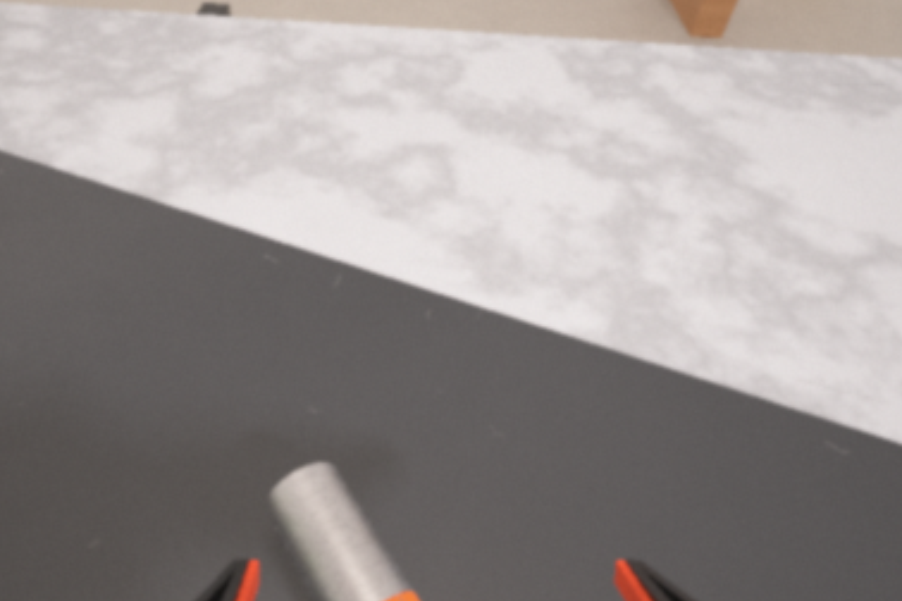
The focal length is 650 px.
How does the arm need to move the fingertips, in the gripper frame, to reach the spot at [244, 39], in centimeters?

8.5 cm left, 15.4 cm up and 28.3 cm forward

Move the end effector until it points at the spot at [478, 318] — how far in each direction, sideways and vertical, in centimeters?

2.5 cm right and 2.7 cm up

How far away along the pointing direction is the spot at [478, 318] from the gripper fingertips, in centimeters?

11.3 cm

